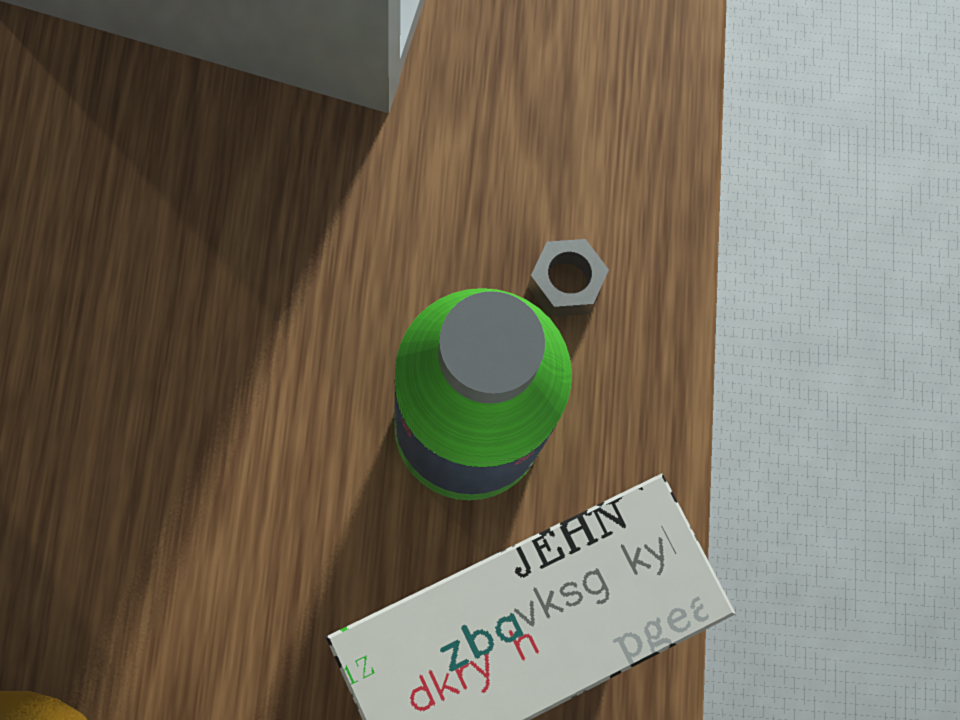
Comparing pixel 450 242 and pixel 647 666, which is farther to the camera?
pixel 450 242

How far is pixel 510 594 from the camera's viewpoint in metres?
0.302

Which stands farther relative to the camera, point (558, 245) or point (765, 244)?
point (765, 244)

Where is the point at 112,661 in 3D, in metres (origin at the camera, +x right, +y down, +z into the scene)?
(-0.128, 0.105, 0.452)

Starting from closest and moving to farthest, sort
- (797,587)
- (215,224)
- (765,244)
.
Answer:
(215,224)
(797,587)
(765,244)

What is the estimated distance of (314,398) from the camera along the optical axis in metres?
0.480

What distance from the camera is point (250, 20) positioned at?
46.9 cm

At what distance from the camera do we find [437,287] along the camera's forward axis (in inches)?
19.47

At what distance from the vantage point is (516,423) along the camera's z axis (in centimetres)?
38.6

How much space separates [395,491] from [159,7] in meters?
0.199

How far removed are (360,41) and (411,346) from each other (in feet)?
0.424

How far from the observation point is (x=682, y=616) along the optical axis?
303mm

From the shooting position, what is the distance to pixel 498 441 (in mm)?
389

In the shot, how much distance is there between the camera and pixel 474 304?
0.369m

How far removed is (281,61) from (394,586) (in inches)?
7.97

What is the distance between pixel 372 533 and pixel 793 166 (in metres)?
1.091

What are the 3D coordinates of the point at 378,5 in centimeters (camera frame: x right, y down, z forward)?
(-3.4, -11.9, 43.3)
